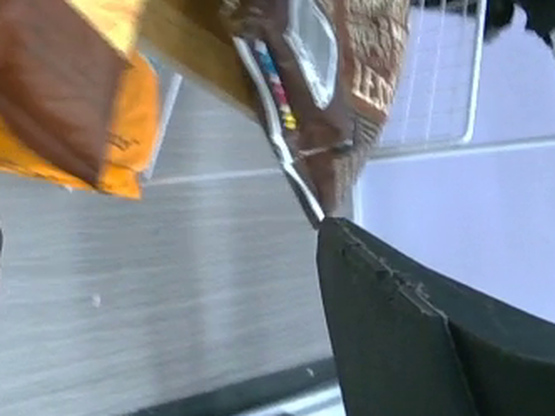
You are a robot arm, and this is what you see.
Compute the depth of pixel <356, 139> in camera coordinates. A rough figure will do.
It's 29 cm away.
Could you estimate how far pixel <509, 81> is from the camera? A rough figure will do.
Roughly 75 cm from the viewpoint.
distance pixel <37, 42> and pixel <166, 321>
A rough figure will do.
~44 cm
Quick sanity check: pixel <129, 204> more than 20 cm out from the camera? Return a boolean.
true
